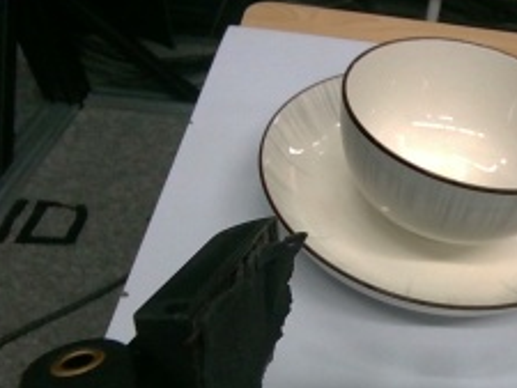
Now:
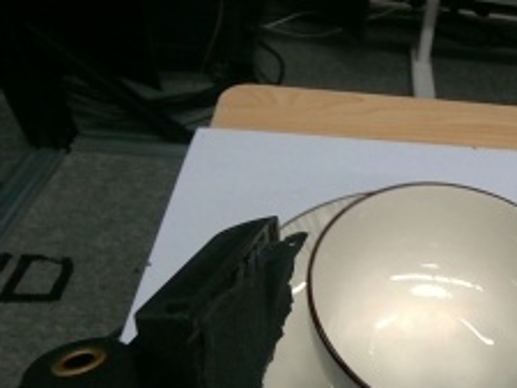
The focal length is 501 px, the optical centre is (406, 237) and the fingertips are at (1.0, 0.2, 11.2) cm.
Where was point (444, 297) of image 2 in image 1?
[455, 141]
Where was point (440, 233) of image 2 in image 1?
[452, 84]
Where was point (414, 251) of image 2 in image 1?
[430, 100]
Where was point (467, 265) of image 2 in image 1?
[476, 114]
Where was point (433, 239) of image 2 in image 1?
[446, 90]
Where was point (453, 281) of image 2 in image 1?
[463, 130]
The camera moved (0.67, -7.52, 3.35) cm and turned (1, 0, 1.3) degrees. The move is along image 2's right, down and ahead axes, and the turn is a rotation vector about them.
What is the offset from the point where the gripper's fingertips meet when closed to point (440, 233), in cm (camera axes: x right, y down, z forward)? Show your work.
In image 1: (452, 84)
Lens distortion: small
With the camera's turn undone = (452, 84) rotated by (-1, 0, -1.3) degrees = (448, 93)
Disparity in y = 93 − 233 = -140 px
Pixels from centre = 93 − 237 = -144 px
Depth = (focal length × move down − pixels from centre × move ahead) ÷ disparity = (501 × (-7.52) − (-144) × 3.35) ÷ (-140) = (-3767.52 − (-482.4)) ÷ (-140) = -3285.12 ÷ (-140) = 23.5 cm
Right of the camera = (x − centre x) × depth ÷ focal length = (440 − 406) × 23.5 ÷ 501 = 1.6 cm
Down from the camera = (y − centre y) × depth ÷ focal length = (233 − 237) × 23.5 ÷ 501 = -0.2 cm
From the fingertips = (right, down, depth) − fingertips = (1.6, -0.2, 23.5) − (1.0, 0.2, 11.2) = (0.6, -0.4, 12.3) cm
Between the fingers? no
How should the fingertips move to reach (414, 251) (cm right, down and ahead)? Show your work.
In image 1: (430, 100)
Lens distortion: small
With the camera's turn undone = (430, 100) rotated by (-1, 0, -1.3) degrees = (427, 109)
Disparity in y = 109 − 251 = -142 px
Pixels from centre = 109 − 237 = -128 px
Depth = (focal length × move down − pixels from centre × move ahead) ÷ disparity = (501 × (-7.52) − (-128) × 3.35) ÷ (-142) = (-3767.52 − (-428.8)) ÷ (-142) = -3338.72 ÷ (-142) = 23.5 cm
Right of the camera = (x − centre x) × depth ÷ focal length = (414 − 406) × 23.5 ÷ 501 = 0.4 cm
Down from the camera = (y − centre y) × depth ÷ focal length = (251 − 237) × 23.5 ÷ 501 = 0.7 cm
From the fingertips = (right, down, depth) − fingertips = (0.4, 0.7, 23.5) − (1.0, 0.2, 11.2) = (-0.6, 0.5, 12.3) cm
Between the fingers? no
